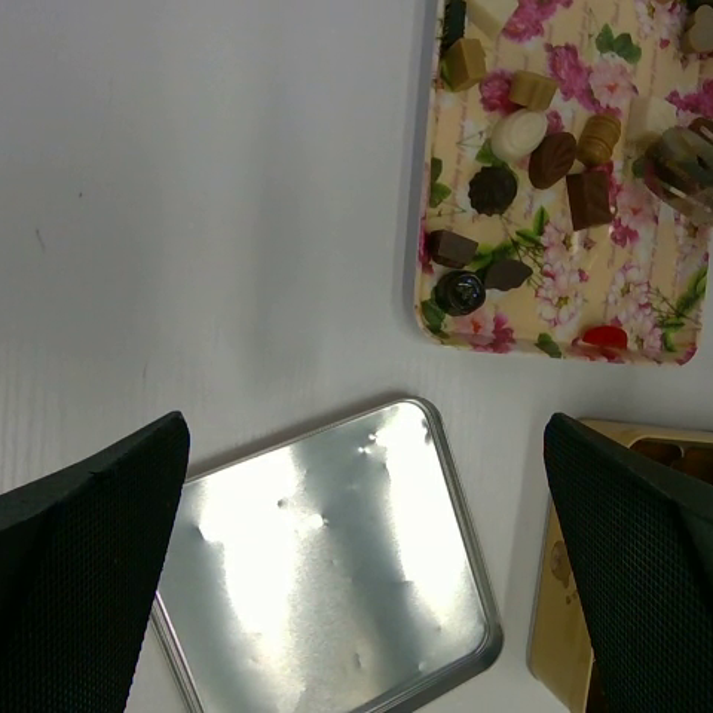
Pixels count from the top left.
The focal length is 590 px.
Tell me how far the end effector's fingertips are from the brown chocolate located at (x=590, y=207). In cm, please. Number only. 27
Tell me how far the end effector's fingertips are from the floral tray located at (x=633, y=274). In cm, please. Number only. 31
